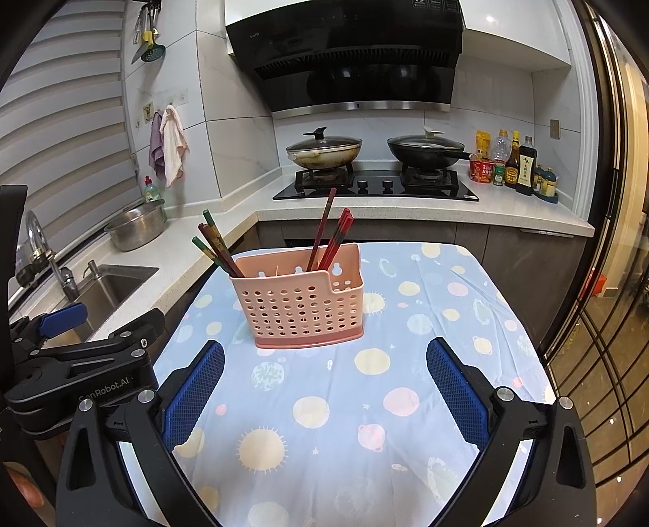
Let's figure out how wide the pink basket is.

Something like 179mm.

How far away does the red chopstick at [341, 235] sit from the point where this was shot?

300mm from the camera.

